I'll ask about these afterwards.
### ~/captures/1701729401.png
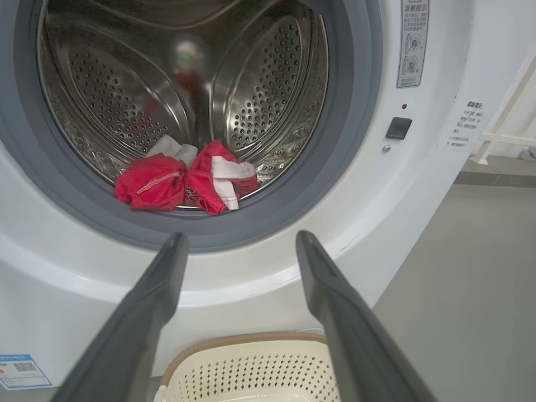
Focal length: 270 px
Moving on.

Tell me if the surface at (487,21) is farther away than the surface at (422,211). no
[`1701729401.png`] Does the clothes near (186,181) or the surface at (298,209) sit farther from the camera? the clothes near (186,181)
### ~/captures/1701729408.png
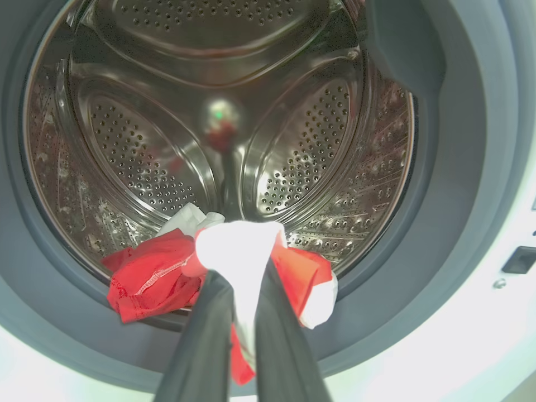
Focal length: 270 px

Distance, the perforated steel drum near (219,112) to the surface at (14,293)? around 0.363 m
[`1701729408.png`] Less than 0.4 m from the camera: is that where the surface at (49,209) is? yes
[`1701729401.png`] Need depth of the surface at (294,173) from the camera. around 0.345 m
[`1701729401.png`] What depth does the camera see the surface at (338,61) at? around 0.260 m
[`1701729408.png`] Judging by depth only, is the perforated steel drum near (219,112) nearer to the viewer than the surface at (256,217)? yes
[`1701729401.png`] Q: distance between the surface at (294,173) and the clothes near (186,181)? around 0.155 m
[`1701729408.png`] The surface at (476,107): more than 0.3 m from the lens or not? no
